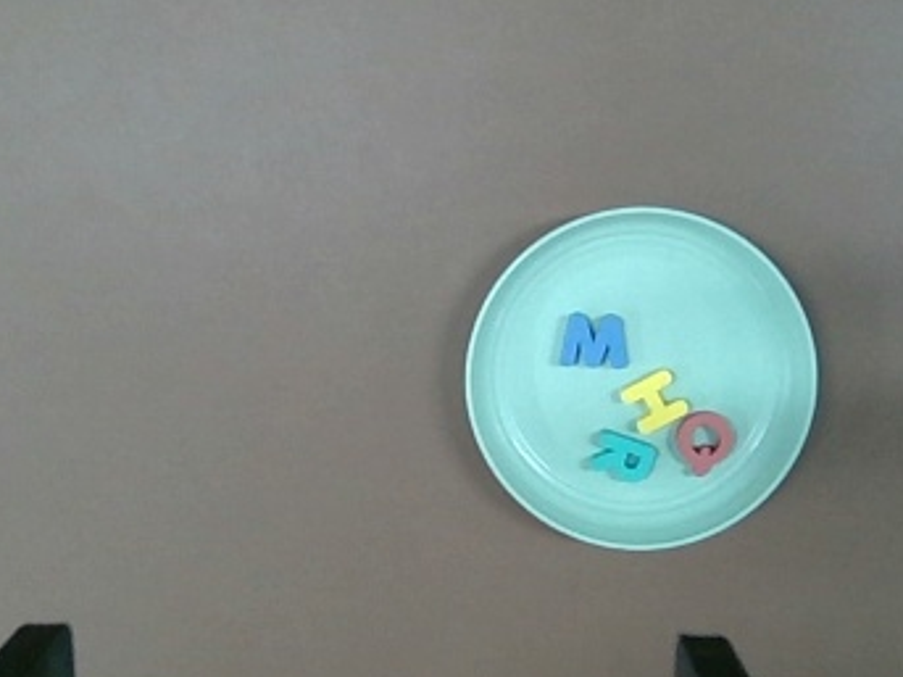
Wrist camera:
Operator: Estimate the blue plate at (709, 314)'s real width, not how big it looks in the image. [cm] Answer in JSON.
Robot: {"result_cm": 19.8}
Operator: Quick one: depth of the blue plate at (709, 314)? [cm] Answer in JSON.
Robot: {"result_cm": 59.7}
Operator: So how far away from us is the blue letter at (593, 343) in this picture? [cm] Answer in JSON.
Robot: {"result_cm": 60.1}
